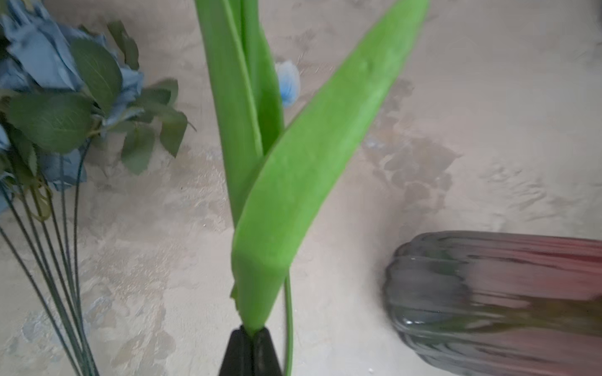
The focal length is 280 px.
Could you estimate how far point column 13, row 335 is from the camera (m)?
approx. 0.181 m
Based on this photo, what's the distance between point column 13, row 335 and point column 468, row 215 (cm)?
approx. 42.0 cm
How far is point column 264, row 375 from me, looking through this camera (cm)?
approx. 7.1 cm
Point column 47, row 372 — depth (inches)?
approx. 7.2 in
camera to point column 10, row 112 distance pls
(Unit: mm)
approx. 117 mm
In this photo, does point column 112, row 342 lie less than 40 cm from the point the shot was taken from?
yep
